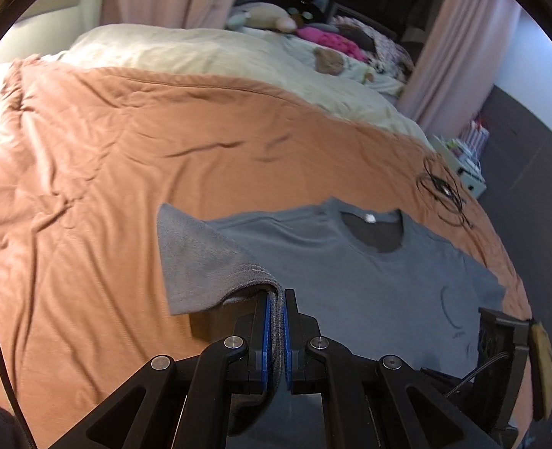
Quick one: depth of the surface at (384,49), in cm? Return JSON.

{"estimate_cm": 102.4}

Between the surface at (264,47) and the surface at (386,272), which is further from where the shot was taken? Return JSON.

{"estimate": "surface at (264,47)"}

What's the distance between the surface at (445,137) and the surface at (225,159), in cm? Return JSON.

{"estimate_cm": 158.2}

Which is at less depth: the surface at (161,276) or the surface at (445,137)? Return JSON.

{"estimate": "surface at (161,276)"}

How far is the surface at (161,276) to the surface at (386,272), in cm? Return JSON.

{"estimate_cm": 30.6}

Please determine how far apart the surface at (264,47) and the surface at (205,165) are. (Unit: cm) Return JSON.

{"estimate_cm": 62.8}

